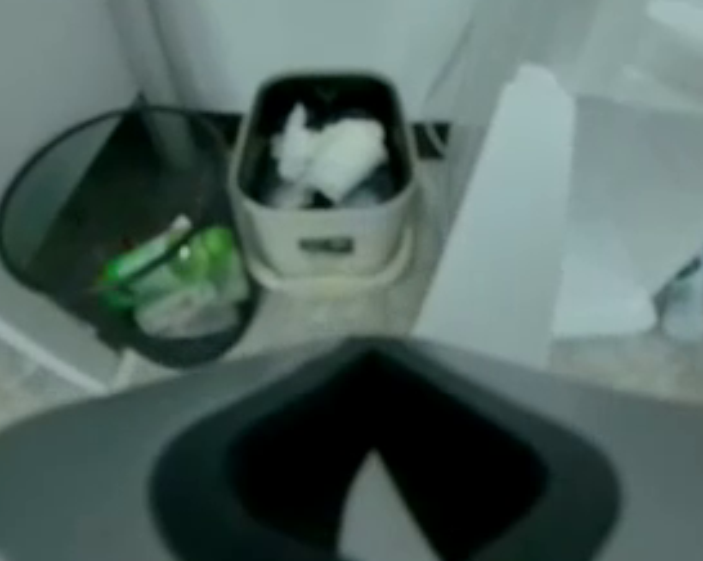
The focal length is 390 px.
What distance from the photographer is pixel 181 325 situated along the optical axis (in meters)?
0.484

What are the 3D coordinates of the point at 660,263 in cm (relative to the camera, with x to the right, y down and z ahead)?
(37.4, 0.4, 40.9)

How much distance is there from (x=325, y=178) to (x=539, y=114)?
27.5cm

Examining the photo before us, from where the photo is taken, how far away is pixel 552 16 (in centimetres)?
18.5

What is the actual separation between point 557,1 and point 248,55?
0.462 meters

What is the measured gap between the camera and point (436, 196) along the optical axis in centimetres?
60.1

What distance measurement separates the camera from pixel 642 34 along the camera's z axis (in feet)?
0.489

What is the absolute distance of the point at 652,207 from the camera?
314mm

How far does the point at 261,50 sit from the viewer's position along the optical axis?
1.605ft

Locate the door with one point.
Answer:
(487,222)

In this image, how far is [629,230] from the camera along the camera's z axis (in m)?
0.350

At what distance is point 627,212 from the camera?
323 mm

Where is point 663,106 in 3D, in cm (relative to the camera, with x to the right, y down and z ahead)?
(19.5, -9.3, 18.2)
